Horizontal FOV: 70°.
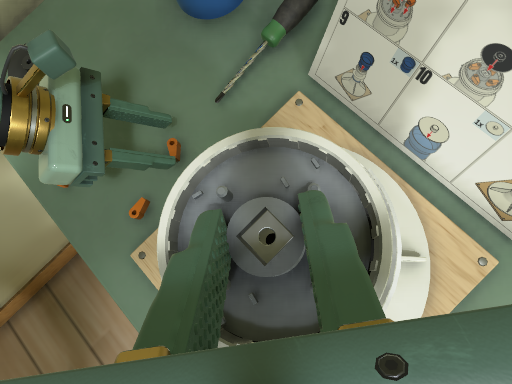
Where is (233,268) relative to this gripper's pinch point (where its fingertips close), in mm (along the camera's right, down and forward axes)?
(-13, 22, 8)

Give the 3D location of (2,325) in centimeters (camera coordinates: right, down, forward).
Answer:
(-84.9, 44.7, 121.5)

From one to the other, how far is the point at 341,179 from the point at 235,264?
0.060 meters

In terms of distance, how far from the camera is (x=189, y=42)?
503 mm

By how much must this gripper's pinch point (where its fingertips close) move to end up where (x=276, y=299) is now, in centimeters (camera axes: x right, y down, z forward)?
(0.5, 3.4, 0.2)

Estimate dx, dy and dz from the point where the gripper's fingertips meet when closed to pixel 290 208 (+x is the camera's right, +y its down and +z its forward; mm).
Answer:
(10, -6, -6)

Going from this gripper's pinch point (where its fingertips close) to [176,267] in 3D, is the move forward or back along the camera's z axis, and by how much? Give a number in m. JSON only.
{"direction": "back", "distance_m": 0.037}

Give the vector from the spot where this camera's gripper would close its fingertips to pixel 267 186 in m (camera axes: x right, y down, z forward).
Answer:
(0.002, -0.015, 0.014)

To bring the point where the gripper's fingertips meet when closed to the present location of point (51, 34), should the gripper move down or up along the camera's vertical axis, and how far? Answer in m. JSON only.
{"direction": "up", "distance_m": 0.132}

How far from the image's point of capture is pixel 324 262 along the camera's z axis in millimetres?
101

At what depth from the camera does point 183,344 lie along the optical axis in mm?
86

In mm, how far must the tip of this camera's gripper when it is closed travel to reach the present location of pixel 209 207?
30

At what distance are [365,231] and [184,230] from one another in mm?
81

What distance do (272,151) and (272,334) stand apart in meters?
0.080

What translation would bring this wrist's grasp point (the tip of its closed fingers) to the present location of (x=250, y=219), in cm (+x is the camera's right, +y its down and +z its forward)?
(-0.6, -0.1, -0.4)

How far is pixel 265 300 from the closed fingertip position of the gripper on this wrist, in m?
0.034

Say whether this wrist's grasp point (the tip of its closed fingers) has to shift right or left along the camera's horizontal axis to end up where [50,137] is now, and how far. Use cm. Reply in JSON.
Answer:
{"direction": "left", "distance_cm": 18.7}

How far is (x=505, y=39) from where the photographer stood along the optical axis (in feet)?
0.968

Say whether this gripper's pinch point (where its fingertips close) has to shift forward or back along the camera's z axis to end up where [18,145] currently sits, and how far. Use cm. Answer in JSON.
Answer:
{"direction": "forward", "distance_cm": 16.1}

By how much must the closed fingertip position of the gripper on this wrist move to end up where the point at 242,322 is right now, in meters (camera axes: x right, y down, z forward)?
(-0.009, 0.044, 0.003)
